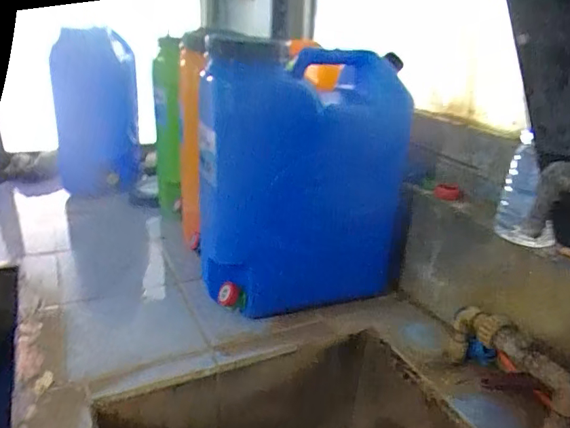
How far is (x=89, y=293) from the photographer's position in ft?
3.801

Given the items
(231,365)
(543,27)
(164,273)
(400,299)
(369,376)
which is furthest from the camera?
(164,273)

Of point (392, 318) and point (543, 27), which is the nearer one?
point (543, 27)

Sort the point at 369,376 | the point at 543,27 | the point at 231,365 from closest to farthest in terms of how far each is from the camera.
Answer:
the point at 543,27
the point at 231,365
the point at 369,376

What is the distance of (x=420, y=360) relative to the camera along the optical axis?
0.729 metres

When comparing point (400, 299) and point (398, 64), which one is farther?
point (400, 299)

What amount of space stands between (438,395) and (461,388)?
45 millimetres

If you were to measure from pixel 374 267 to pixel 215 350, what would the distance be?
0.333 metres

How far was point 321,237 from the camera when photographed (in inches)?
32.50

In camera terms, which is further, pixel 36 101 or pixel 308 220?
pixel 36 101

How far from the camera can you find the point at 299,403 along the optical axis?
2.603 feet

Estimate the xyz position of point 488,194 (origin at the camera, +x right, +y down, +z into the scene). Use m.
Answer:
(0.317, -0.030, 0.726)

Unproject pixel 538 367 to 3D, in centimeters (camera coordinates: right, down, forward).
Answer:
(30.9, 18.7, 57.0)

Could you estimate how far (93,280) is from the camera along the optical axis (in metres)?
1.166

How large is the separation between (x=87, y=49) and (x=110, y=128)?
0.202m

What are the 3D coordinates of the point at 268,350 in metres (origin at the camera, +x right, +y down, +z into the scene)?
(-0.025, 0.207, 0.707)

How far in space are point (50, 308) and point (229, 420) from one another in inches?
13.78

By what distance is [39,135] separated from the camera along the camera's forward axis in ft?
4.068

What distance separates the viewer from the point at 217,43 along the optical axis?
620 mm

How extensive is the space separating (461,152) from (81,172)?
92.1 centimetres

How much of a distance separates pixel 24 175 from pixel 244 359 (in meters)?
0.964

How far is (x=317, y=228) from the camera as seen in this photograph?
0.813 metres

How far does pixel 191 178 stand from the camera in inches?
33.44
